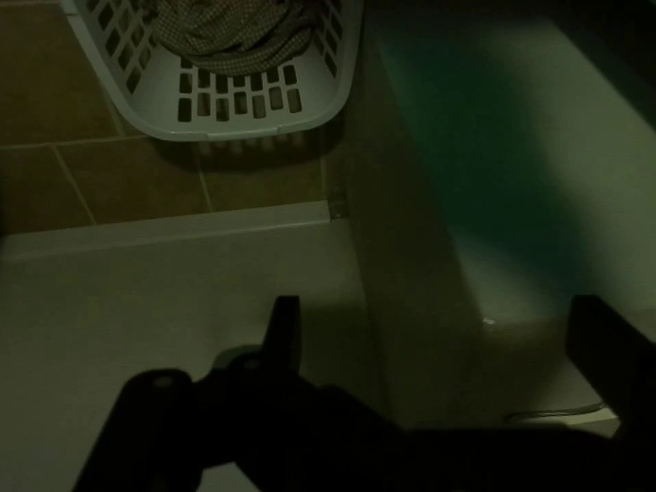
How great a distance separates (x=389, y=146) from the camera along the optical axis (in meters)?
0.698

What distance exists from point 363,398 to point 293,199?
0.609 metres

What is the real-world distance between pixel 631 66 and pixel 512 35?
166 mm

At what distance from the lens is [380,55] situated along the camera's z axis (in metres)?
0.703

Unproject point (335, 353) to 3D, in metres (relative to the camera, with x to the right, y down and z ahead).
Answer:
(0.018, 0.254, 1.181)

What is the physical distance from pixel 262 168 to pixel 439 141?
839mm

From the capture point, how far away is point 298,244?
1.398m

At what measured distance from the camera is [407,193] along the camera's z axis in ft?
2.042

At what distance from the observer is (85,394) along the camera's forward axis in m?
1.133

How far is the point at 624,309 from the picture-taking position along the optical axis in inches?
16.07

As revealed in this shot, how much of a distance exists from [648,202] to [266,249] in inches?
40.40

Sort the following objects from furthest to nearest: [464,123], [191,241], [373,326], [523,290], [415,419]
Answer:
[191,241] → [373,326] → [415,419] → [464,123] → [523,290]

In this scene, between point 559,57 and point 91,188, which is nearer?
point 559,57

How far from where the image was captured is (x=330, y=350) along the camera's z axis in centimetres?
118.7

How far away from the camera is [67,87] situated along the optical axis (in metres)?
1.113

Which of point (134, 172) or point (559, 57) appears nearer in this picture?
point (559, 57)

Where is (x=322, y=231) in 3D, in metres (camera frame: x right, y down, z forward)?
(-0.016, -0.040, 1.425)

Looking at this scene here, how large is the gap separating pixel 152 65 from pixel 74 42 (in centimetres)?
21.8

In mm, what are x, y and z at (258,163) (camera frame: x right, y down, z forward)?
(-183, -218, 1336)

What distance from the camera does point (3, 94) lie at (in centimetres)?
110.8

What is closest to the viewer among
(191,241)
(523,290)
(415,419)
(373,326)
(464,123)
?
(523,290)

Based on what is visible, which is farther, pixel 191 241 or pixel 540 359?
pixel 191 241

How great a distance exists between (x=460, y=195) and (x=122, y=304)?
3.402ft
